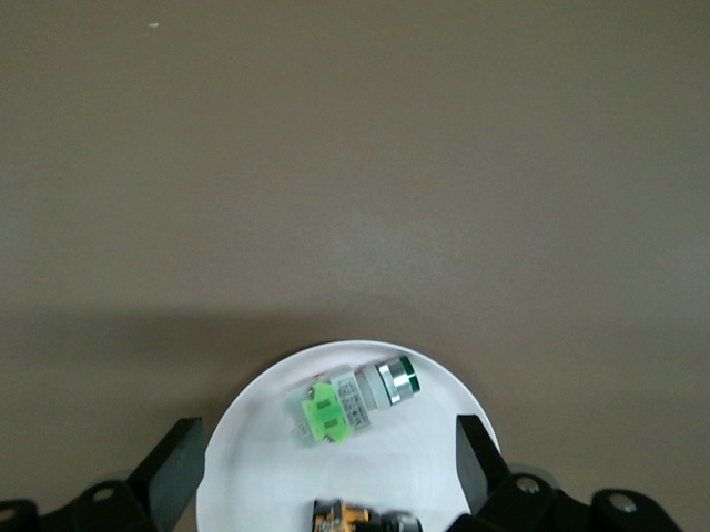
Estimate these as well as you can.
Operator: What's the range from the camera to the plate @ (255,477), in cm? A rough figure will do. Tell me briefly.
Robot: The camera is separated from the plate @ (255,477) by 26 cm.
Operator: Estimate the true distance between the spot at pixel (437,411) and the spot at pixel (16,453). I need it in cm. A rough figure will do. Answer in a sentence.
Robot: The 3D distance between the spot at pixel (437,411) and the spot at pixel (16,453) comes to 25 cm.
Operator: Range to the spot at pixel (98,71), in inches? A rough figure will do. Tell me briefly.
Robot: The spot at pixel (98,71) sits 11 in from the camera.
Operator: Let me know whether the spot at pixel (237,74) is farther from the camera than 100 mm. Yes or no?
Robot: Yes.
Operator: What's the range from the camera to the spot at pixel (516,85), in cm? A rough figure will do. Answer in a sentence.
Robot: In camera coordinates, the spot at pixel (516,85) has a depth of 30 cm.
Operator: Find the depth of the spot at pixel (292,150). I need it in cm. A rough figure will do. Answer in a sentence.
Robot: From the viewpoint of this photo, the spot at pixel (292,150) is 28 cm away.
